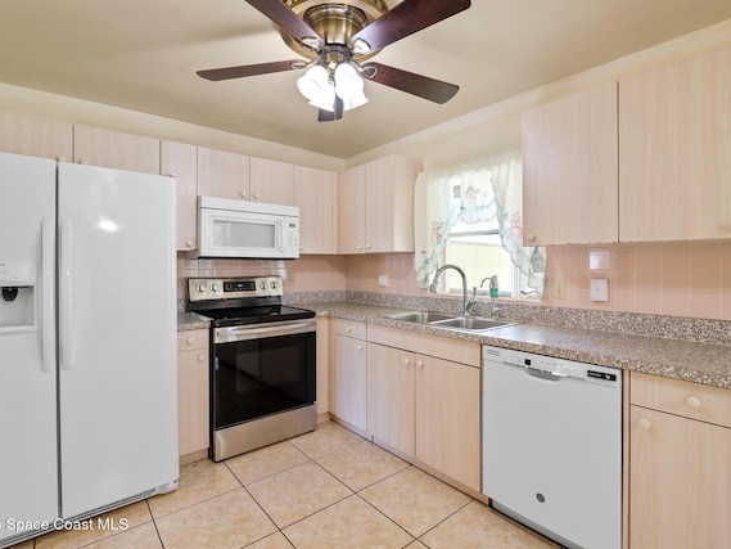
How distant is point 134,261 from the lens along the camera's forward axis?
1.87 m

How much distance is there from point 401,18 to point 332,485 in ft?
7.28

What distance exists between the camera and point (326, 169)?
12.3ft

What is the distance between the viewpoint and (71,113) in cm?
244

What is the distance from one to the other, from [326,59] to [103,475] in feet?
7.12

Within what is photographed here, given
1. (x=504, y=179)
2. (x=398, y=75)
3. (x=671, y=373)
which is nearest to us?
(x=671, y=373)

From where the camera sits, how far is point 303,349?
2.72 meters

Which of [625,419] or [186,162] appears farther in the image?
[186,162]

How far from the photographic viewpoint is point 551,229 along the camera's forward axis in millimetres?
1921

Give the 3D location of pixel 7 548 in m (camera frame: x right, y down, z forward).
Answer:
(-1.55, 1.19, 1.64)

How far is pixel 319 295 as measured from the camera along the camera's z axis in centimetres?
354

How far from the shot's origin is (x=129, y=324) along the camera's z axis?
1855 mm

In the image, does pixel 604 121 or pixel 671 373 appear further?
pixel 604 121

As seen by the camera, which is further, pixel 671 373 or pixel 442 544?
pixel 442 544

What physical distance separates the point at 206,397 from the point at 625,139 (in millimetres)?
2608

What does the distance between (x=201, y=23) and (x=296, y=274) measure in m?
2.04

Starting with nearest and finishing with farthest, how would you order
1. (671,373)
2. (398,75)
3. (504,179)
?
1. (671,373)
2. (398,75)
3. (504,179)

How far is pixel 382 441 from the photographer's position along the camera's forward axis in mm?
2516

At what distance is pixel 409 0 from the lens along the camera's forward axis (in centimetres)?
114

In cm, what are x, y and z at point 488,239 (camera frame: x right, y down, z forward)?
(87, -25, 268)

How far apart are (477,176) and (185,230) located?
2.02m

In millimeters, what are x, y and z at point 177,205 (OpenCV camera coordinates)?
(-1247, -461, 2509)

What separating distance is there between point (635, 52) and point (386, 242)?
1.80 meters
